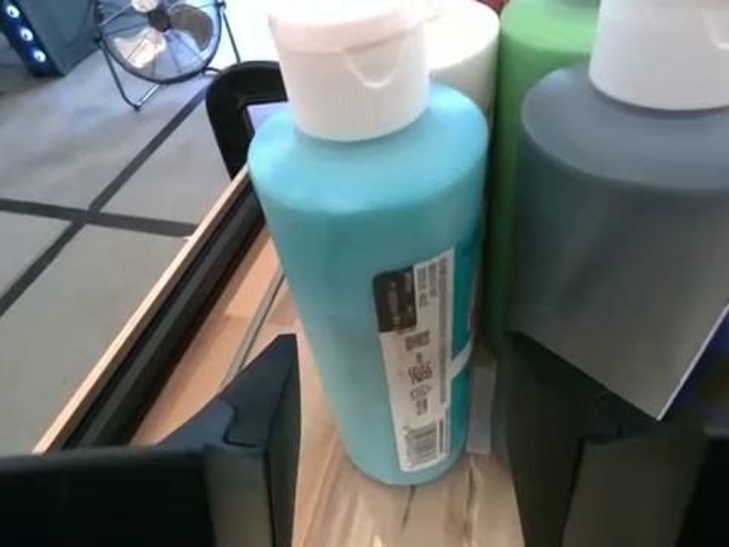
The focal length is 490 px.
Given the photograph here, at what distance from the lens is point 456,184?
84mm

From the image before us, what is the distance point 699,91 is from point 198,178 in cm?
187.7

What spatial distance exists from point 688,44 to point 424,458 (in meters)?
0.12

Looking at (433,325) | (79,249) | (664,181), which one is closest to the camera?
(664,181)

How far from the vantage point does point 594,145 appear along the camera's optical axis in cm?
7.9

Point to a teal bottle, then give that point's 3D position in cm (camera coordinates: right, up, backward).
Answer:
[371,259], at (0.1, 0.3, -8.8)

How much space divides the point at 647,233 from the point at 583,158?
1.5 cm

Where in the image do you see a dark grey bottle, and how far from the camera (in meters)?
(675, 228), 0.077 meters

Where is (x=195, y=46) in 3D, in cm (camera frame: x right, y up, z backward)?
(-80.8, 108.3, -231.0)

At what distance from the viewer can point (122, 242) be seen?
5.268 ft

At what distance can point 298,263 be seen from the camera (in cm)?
9.5

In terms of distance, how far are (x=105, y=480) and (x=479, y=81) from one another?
0.10m

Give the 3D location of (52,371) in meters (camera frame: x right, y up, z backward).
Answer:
(-0.834, -0.262, -1.268)

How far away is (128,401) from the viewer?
217 millimetres

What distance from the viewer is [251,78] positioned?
31.7 cm

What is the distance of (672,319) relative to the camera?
9.3 centimetres

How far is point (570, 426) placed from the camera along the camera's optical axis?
69 mm

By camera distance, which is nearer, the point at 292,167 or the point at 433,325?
the point at 292,167

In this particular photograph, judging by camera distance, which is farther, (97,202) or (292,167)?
(97,202)
